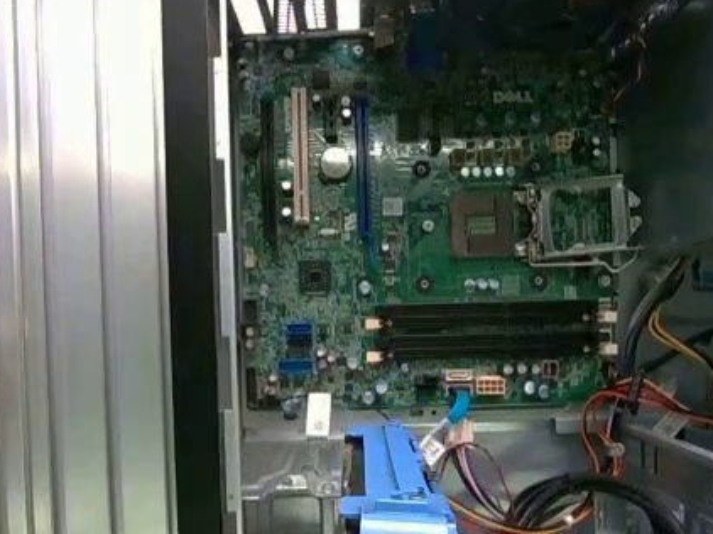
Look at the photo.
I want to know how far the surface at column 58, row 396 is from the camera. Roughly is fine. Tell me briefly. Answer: About 18in from the camera.
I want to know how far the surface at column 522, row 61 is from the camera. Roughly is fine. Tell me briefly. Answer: About 18in from the camera.
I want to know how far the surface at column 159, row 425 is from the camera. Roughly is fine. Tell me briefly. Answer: About 18in from the camera.
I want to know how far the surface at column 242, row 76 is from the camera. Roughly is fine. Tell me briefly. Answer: About 18in from the camera.
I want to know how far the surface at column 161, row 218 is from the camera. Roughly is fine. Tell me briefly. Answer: About 18in from the camera.
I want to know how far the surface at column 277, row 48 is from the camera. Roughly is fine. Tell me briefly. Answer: About 18in from the camera.
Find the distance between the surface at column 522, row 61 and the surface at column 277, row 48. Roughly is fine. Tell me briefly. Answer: Around 6in, point to point.
